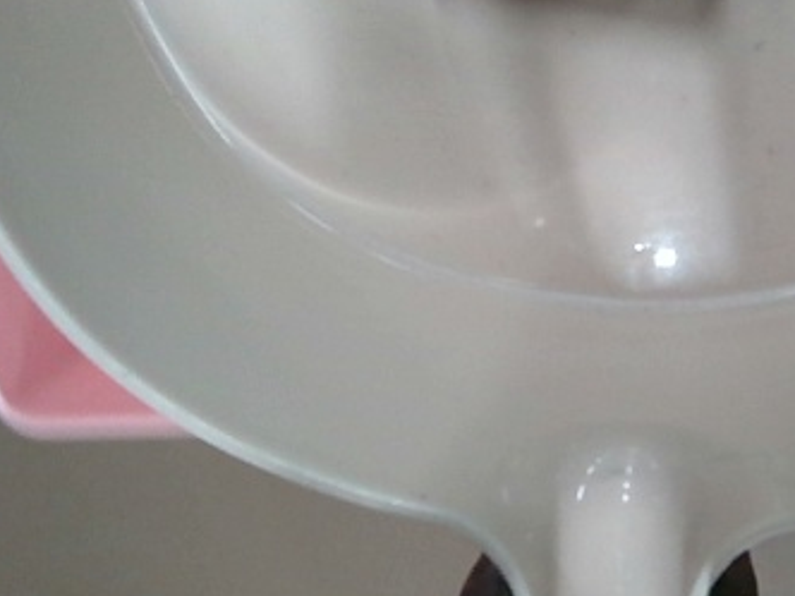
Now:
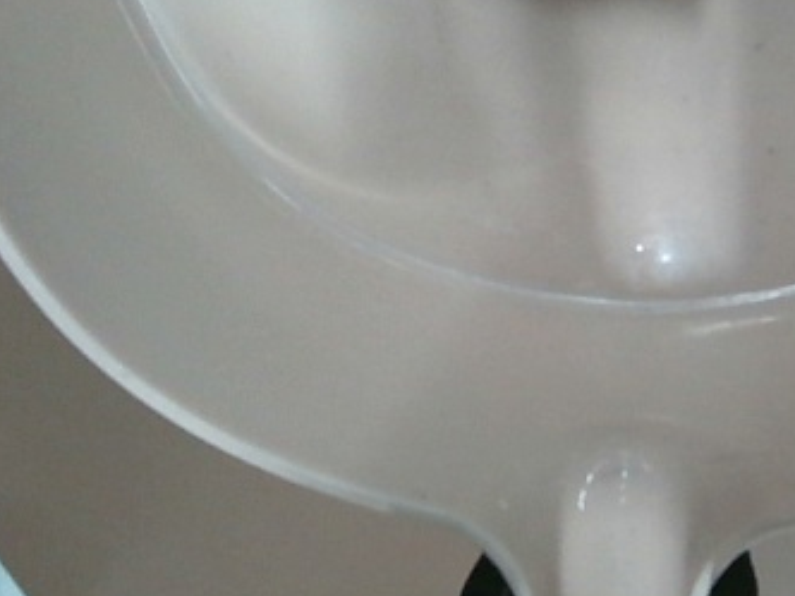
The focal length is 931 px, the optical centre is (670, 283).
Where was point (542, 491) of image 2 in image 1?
moved
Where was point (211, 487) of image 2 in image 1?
out of view
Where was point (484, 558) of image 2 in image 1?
on the gripper
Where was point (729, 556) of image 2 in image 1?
on the gripper
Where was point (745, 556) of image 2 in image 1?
on the gripper
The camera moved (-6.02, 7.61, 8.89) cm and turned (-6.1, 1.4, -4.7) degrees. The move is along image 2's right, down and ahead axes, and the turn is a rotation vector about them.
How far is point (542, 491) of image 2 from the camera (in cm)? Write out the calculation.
Match in image 1: it moved, so can't triangulate
Depth by eye ~ 14.9 cm
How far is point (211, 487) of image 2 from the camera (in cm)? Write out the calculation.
Match in image 1: out of view, so can't triangulate
Depth by eye ~ 47.2 cm
